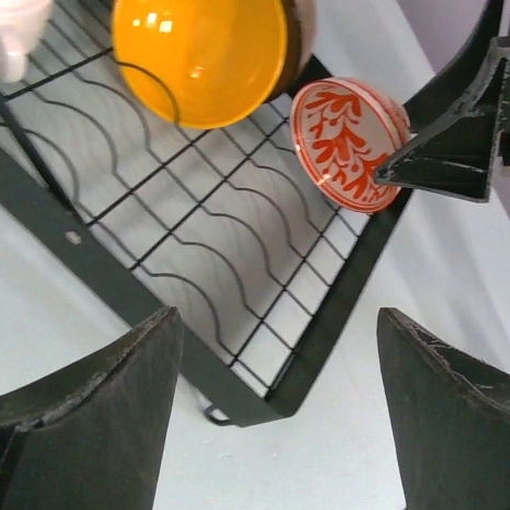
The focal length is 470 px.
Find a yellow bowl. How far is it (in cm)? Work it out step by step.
Location: (208, 44)
Endpoints: (122, 64), (283, 64)
Size in pixels = 283 − 122 = 161 px
Physical size ≈ 12.0 cm
Depth = focal length × physical size ÷ size in pixels = 470 × 12.0 ÷ 161 = 35.0 cm
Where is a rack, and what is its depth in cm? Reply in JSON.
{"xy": [183, 214], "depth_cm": 33.2}
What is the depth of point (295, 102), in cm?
36.0
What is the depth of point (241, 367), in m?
0.316
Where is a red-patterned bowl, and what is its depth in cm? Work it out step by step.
Location: (346, 140)
Endpoints: (305, 87), (391, 201)
Size in pixels = √((391 − 305)² + (201 − 87)²) = 143 px
Physical size ≈ 10.9 cm
Depth = focal length × physical size ÷ size in pixels = 470 × 10.9 ÷ 143 = 35.8 cm
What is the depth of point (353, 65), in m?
0.588
